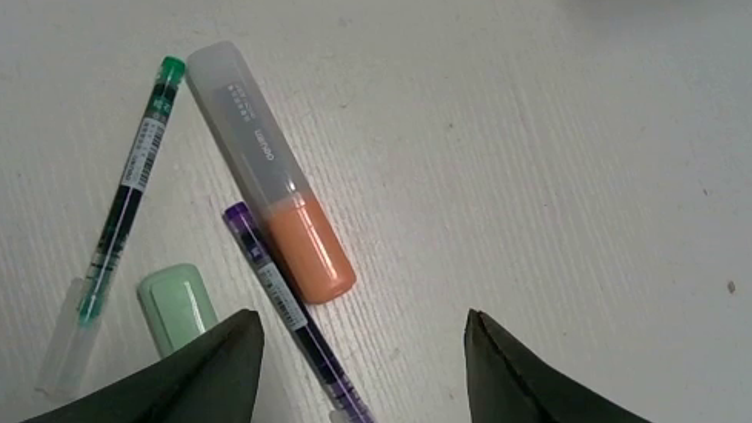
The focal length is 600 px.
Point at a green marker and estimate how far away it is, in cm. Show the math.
Location: (77, 323)
Edges: (54, 395), (167, 57)
Size in pixels = sqrt((167 - 54)**2 + (395 - 57)**2) = 356 px
Real size ~ 14.2 cm
Distance = focal length * real size / size in pixels = 600 * 14.2 / 356 = 23.9 cm
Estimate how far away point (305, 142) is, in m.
0.271
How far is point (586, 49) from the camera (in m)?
0.327
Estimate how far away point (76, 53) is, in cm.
24.6
